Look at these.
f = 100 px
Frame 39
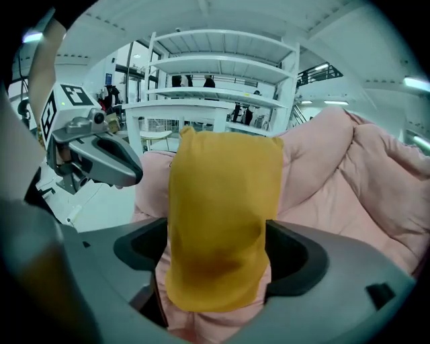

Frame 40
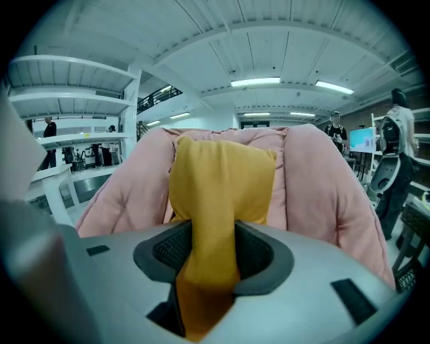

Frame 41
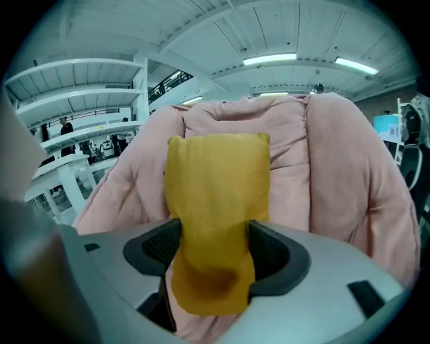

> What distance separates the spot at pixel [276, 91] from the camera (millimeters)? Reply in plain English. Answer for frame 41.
The depth is 3399 millimetres.
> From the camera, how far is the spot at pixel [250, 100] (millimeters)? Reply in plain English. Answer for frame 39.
That's 1192 millimetres.
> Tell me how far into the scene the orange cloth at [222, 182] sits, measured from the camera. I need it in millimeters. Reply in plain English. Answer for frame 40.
Close to 109 millimetres.
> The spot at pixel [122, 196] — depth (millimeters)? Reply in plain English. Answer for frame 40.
The spot at pixel [122, 196] sits about 202 millimetres away.
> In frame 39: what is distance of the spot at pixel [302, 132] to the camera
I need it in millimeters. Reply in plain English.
219 millimetres from the camera.
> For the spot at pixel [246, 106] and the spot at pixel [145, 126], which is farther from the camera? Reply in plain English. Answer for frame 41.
The spot at pixel [145, 126] is farther.
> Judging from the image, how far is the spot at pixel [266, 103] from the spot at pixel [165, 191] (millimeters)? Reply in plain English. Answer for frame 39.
It comes to 1650 millimetres.
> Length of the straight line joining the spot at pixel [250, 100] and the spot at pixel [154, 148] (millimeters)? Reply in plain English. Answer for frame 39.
Best guess: 1659 millimetres.
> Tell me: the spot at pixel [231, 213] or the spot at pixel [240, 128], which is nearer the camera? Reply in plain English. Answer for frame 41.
The spot at pixel [231, 213] is nearer.
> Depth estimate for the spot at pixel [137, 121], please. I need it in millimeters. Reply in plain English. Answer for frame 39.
That's 467 millimetres.
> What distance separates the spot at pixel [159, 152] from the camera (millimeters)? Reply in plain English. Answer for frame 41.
It's 259 millimetres away.
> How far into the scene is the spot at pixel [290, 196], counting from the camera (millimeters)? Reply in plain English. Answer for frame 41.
Approximately 184 millimetres.
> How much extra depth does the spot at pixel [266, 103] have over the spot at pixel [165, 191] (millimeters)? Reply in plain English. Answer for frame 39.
My estimate is 1001 millimetres.
